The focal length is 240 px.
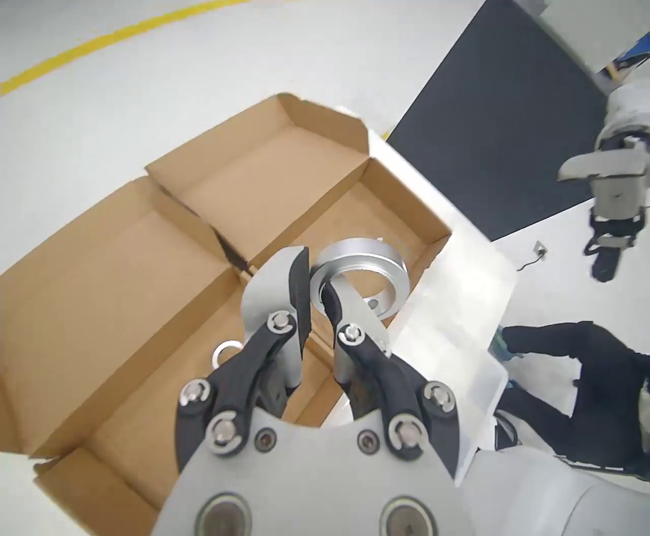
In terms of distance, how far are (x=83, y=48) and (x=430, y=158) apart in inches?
77.01

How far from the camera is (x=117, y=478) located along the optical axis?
0.905ft

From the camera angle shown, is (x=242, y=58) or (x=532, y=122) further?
(x=242, y=58)

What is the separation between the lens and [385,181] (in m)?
0.472

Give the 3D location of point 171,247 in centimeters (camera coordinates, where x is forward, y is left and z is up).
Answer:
(35.4, 21.4, 3.4)

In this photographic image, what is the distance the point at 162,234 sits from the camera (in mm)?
372

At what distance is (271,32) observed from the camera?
156.8 cm

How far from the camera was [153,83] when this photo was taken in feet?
4.000

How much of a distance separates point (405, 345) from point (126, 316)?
0.432m

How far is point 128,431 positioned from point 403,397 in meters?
0.397

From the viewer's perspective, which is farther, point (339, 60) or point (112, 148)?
point (339, 60)

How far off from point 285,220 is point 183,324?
0.675ft

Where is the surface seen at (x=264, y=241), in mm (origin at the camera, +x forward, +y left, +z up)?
(355, 75, 42)

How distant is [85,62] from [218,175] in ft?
5.161

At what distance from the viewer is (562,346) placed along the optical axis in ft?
3.102

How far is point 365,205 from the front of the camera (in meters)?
0.496

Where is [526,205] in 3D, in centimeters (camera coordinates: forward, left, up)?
(96.3, -87.1, 27.1)

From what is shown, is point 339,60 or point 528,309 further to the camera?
point 339,60

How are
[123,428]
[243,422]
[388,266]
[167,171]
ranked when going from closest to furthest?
1. [243,422]
2. [388,266]
3. [123,428]
4. [167,171]

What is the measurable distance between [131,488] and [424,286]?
0.554 metres

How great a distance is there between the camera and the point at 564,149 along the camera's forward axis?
0.751 meters

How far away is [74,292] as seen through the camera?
318 millimetres

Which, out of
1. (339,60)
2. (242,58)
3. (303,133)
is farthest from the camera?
(339,60)
